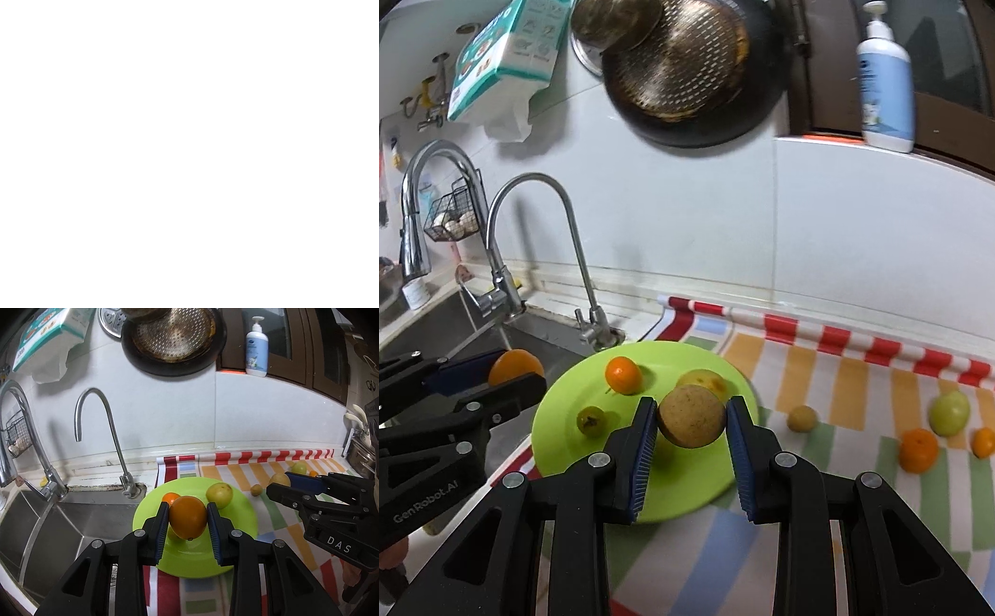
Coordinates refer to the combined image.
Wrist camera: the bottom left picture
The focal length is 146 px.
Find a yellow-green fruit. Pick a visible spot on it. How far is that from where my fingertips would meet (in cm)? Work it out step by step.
Where the fingertips would meet: pixel (187, 507), depth ≈ 13.1 cm
Yellow-green fruit: pixel (219, 495), depth ≈ 24.9 cm
Forward = object depth − fingertip depth = 24.9 − 13.1 = 11.8 cm
Right of the fingertips ≈ 5.5 cm
Down from the fingertips ≈ 1.1 cm
Total distance = √(forward² + right² + down²) = √(11.8² + 5.5² + 1.1²) = 13.1 cm
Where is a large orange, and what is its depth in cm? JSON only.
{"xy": [188, 517], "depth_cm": 10.4}
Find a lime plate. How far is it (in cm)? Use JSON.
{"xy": [239, 521], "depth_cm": 23.7}
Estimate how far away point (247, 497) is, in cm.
29.7
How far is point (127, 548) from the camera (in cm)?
6.2
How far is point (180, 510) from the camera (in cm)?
10.7
